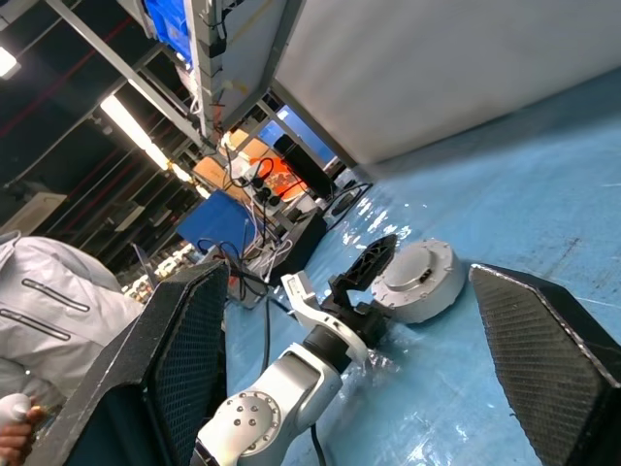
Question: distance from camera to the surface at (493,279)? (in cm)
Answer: The depth of the surface at (493,279) is 9.4 cm.

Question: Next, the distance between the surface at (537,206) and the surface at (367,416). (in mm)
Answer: The distance separating the surface at (537,206) and the surface at (367,416) is roughly 259 mm.

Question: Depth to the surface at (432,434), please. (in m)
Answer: In camera coordinates, the surface at (432,434) has a depth of 0.262 m.

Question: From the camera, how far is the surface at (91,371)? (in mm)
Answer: The estimated depth of the surface at (91,371) from the camera is 62 mm.

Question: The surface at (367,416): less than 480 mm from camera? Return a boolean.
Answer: True

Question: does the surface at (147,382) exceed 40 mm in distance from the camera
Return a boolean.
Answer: True

